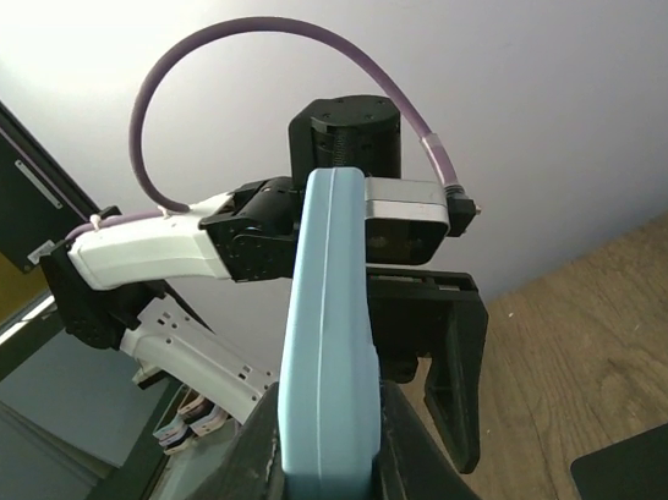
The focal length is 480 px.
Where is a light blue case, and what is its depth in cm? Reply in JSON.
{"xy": [329, 380], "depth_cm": 6.7}
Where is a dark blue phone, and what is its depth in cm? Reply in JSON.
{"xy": [662, 474], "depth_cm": 37.9}
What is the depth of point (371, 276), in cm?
26.5
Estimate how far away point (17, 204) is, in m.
0.89
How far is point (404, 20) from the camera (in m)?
0.64
